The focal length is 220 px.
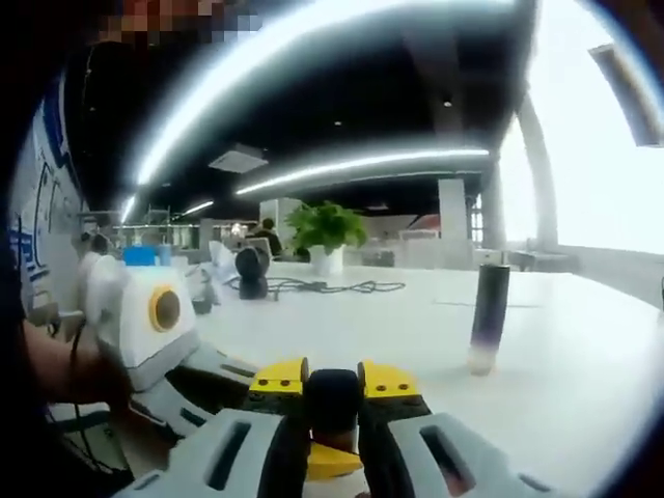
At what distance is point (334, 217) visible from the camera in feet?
2.789

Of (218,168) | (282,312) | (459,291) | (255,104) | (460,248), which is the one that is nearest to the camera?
(282,312)

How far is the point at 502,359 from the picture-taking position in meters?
0.201

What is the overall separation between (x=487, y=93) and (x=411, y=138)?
5.202 feet

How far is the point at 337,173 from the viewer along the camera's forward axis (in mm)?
4450

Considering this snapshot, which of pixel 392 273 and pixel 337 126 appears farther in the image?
pixel 337 126

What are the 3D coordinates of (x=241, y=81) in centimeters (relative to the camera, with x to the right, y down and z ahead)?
(-110.4, -190.3, 163.5)

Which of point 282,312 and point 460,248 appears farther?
point 460,248

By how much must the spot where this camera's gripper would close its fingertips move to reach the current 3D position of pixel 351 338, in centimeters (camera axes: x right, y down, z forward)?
(0.2, 7.1, 19.1)

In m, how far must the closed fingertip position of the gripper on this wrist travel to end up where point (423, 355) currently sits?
0.174

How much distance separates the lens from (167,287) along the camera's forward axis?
99mm

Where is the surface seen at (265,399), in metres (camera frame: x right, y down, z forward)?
(-0.028, 0.052, 0.063)

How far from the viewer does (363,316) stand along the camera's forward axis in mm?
419

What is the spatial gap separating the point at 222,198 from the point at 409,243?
4.711 meters

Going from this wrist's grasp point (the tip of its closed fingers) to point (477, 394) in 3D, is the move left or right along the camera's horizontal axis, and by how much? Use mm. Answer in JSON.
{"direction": "right", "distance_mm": 120}

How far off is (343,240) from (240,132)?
296.1cm

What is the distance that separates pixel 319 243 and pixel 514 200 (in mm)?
3352

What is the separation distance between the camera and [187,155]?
280.2 cm

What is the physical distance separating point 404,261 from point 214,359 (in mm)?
1404

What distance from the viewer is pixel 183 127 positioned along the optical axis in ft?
6.794

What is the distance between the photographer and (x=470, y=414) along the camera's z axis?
0.419 feet

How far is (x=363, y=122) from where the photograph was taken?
2781 mm

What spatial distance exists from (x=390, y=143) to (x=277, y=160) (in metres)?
2.101

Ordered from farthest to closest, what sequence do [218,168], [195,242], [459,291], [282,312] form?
[195,242] > [218,168] > [459,291] > [282,312]

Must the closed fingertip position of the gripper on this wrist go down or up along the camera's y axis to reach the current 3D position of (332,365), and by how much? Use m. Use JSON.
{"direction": "down", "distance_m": 0.076}

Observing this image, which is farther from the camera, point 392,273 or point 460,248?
point 460,248

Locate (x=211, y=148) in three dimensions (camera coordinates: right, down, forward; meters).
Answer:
(-2.191, -1.786, 2.871)
